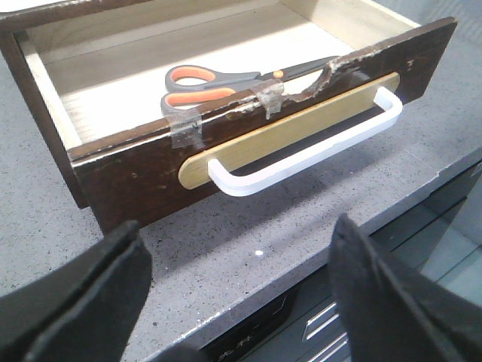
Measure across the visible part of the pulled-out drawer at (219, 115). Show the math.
Real size ~ 29.8 cm
Edge pixels: (33, 115), (397, 115)
Apparent size = 397 - 33 = 364 px
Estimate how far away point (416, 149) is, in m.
0.463
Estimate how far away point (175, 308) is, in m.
0.327
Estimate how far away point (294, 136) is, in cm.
26.5
